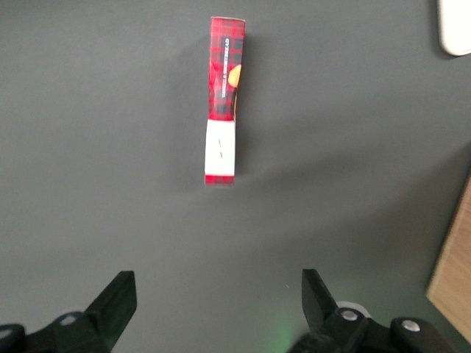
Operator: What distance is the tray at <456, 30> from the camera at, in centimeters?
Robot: about 43.8 cm
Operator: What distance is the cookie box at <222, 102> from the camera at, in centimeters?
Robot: about 36.2 cm
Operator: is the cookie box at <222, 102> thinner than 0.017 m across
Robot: nope
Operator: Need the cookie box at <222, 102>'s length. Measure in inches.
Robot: about 8.1 in
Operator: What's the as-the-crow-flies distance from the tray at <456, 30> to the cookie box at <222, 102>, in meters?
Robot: about 0.386 m
